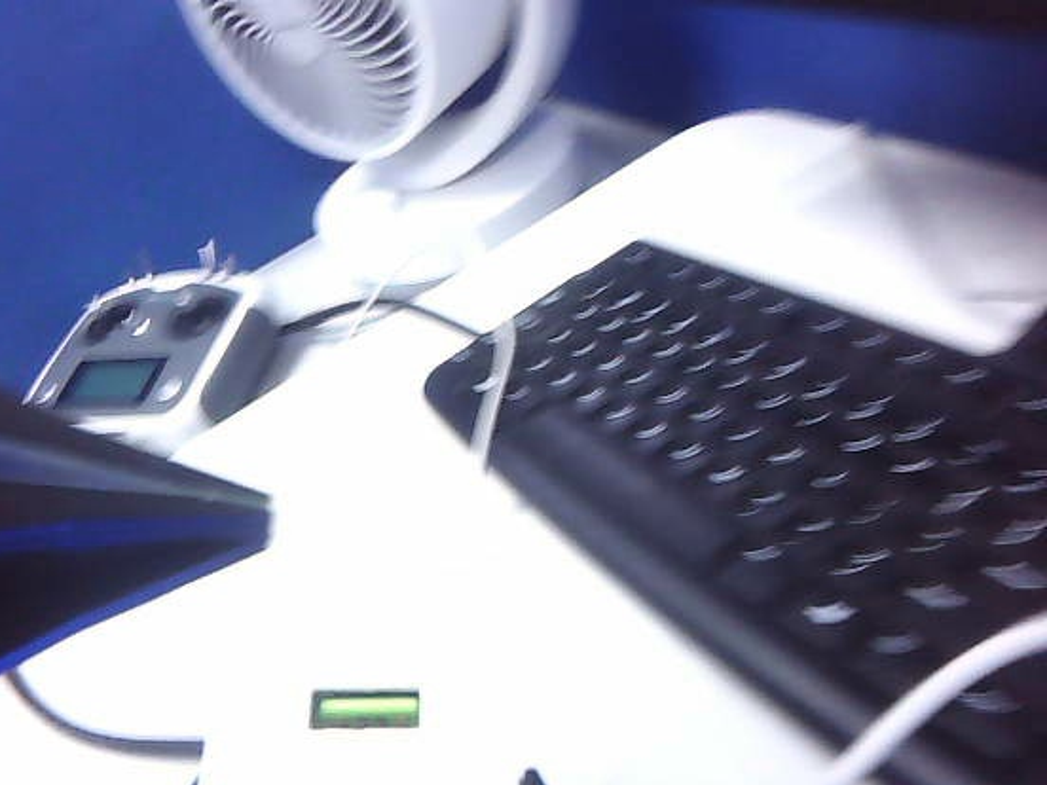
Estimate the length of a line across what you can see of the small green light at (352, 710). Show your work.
Physical size: about 1.1 cm
Edges: (312, 710), (418, 710)
Apparent size = 418 - 312 = 106 px
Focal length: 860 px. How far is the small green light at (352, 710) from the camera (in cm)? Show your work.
Distance from the camera = focal length * physical size / apparent size = 860 * 1.1 / 106 = 8.9 cm
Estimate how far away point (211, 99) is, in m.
0.647
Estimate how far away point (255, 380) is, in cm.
58.8
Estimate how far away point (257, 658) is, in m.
0.094
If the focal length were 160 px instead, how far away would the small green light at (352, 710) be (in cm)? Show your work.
Distance from the camera = focal length * physical size / apparent size = 160 * 1.1 / 106 = 1.7 cm
